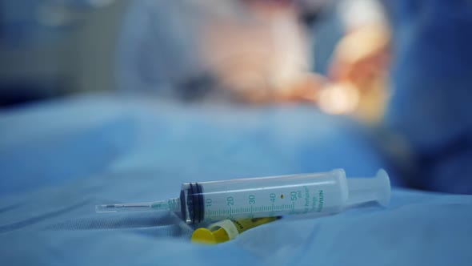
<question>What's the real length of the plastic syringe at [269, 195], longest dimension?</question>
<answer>8.1 in</answer>
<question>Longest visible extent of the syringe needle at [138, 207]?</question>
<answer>2.2 in</answer>
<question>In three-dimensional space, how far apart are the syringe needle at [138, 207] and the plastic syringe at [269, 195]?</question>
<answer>3.6 in</answer>
